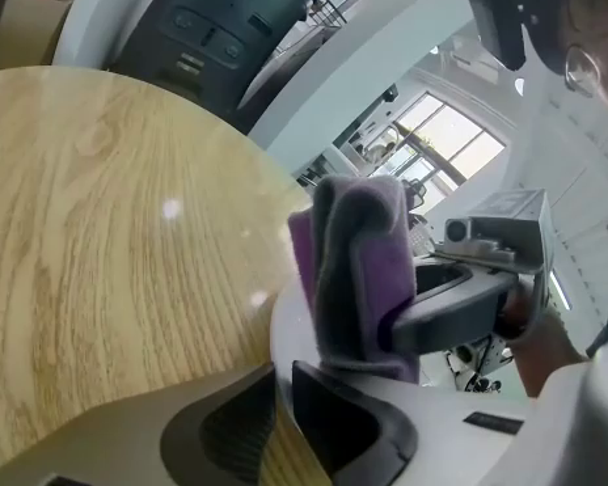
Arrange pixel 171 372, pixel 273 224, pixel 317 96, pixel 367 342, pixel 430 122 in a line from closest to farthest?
pixel 171 372, pixel 367 342, pixel 273 224, pixel 317 96, pixel 430 122

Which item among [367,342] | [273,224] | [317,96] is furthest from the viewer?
[317,96]

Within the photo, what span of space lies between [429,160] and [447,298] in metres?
6.45

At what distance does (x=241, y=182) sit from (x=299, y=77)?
2.340 feet

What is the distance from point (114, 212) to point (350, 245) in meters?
0.13

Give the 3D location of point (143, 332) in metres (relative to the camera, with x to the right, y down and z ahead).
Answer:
(-0.072, 0.039, 0.067)

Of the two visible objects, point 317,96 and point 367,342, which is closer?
point 367,342

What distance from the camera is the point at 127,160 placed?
0.11 metres

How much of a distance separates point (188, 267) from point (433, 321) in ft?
0.45

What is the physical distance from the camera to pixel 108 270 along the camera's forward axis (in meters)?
0.07

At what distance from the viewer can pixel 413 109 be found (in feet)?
17.58

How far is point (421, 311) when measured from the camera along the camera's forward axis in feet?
0.29

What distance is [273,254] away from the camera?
0.18 meters

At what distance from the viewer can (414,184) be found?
9.271ft

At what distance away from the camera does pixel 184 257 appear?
0.11 m

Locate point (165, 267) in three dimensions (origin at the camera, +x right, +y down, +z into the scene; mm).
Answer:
(-77, 13, 95)

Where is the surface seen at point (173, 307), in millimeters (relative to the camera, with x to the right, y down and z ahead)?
(-66, 32, 85)

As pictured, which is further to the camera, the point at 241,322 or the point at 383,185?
the point at 241,322

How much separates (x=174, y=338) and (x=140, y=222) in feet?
0.24

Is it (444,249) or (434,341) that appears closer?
(434,341)

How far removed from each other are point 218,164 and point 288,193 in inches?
4.65

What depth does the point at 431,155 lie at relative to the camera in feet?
16.27

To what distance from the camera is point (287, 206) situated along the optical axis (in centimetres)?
26.4
